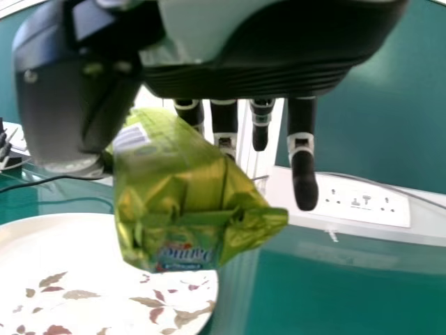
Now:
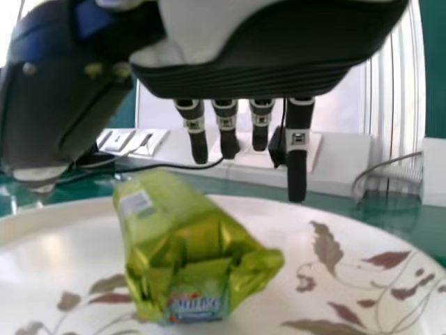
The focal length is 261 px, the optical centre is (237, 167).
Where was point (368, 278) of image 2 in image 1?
[179, 278]
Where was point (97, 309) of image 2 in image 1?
[45, 295]
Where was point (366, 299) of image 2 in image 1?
[172, 289]
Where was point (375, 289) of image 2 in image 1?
[180, 284]
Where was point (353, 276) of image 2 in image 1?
[172, 276]
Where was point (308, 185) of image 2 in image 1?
hidden
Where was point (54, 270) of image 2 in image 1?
[14, 276]
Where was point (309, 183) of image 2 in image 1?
hidden
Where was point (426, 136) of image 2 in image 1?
[276, 163]
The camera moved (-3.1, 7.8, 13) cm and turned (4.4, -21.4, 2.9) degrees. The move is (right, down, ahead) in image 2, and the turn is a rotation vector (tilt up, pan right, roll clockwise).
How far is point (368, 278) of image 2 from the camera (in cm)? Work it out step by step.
Match in image 1: (179, 278)
Lens distortion: too large to triangulate
Depth by eye ≈ 13.1 cm
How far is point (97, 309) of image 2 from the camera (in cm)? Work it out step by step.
Match in image 1: (45, 295)
Lens distortion: too large to triangulate
Depth by eye ≈ 9.7 cm
